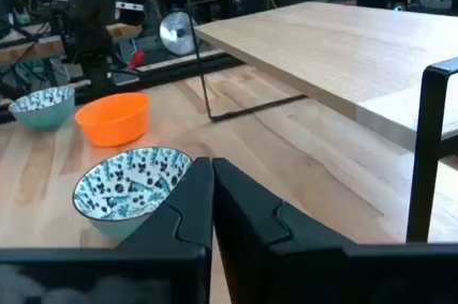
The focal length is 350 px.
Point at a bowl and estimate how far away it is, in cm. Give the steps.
Position in the image: (42, 109)
Opposite edges: (11, 113), (74, 106)
Apparent span = sqrt((74 - 11)^2 + (113 - 106)^2) = 63 px
Actual span ≈ 10.6 cm
Depth = focal length * actual span / apparent span = 350 * 10.6 / 63 = 58.9 cm
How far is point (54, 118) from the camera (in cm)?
62.3
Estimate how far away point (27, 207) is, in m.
0.42
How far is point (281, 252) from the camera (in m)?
0.06
